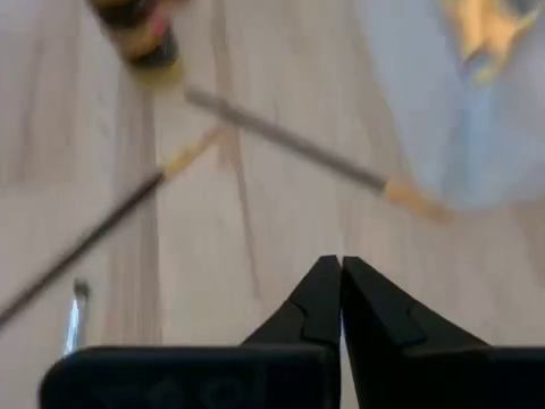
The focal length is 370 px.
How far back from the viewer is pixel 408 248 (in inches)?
7.16

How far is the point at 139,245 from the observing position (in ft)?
0.625

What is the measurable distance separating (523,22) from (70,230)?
0.302m

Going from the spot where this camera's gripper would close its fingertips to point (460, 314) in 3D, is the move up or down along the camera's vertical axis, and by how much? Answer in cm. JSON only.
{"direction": "down", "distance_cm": 3.4}

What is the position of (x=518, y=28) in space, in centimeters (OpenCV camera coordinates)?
(15.9, -11.3, 22.1)

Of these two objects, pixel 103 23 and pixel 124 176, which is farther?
pixel 124 176

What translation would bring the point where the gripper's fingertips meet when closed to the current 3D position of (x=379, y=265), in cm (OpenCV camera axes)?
(3.4, 1.2, 7.2)

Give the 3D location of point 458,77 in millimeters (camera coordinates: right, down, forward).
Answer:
(115, -79, 217)

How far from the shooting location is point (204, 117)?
217 mm

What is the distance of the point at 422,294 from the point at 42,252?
0.191m

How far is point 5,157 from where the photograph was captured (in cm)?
21.4

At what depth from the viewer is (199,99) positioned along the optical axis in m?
0.222

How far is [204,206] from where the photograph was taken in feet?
0.645

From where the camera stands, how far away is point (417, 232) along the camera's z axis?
185mm

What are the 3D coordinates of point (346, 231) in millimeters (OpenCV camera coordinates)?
(39, 14, 187)

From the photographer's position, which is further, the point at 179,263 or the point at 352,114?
the point at 352,114

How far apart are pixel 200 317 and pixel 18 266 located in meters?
0.096

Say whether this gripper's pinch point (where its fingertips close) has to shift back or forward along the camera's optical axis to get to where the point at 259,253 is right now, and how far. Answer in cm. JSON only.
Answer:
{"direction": "forward", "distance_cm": 7.8}

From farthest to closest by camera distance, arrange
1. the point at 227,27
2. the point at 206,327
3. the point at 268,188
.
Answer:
the point at 227,27
the point at 268,188
the point at 206,327

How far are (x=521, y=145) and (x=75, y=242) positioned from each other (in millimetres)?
249

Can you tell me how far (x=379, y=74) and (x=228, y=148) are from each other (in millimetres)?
104

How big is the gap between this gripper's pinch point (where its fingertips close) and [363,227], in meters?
0.084

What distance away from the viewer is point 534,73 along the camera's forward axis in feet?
0.710

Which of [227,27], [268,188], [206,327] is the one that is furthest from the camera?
[227,27]

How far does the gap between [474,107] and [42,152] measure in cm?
25.0

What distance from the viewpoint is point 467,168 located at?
19.5 centimetres
